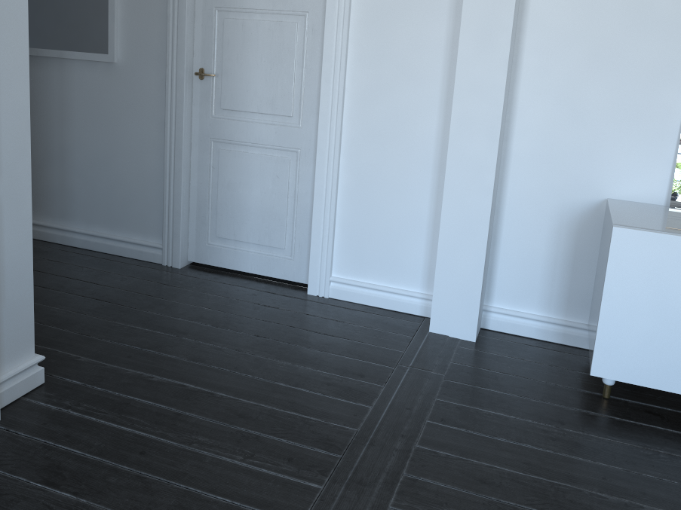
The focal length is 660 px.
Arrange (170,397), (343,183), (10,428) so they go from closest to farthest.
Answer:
(10,428) < (170,397) < (343,183)

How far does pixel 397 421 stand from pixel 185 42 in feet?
7.42

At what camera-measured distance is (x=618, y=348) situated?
2.64 metres

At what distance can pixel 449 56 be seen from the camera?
3080 millimetres

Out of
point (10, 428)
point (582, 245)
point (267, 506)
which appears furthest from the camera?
point (582, 245)

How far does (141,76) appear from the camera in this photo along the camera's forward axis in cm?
366

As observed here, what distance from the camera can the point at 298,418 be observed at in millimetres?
2484

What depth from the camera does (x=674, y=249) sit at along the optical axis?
2.47m

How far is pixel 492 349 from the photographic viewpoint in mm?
3158

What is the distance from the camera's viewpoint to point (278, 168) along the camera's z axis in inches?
141

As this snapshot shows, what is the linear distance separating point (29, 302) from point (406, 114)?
186 cm

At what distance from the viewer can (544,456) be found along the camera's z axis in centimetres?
238

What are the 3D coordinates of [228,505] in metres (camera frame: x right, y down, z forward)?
(-0.33, 0.72, 2.02)

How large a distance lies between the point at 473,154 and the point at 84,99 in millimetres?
2325

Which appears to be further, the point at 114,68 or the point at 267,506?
the point at 114,68

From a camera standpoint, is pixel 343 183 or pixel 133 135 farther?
pixel 133 135

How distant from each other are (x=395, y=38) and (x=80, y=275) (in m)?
2.12

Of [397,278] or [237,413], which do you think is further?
[397,278]

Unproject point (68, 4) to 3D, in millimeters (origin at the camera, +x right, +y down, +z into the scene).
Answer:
(-1569, -1440, 3673)

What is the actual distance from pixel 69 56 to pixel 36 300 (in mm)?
1445

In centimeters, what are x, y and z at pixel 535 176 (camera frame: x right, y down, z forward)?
(92, -37, 311)

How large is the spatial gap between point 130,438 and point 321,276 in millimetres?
1509

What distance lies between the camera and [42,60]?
12.7 feet
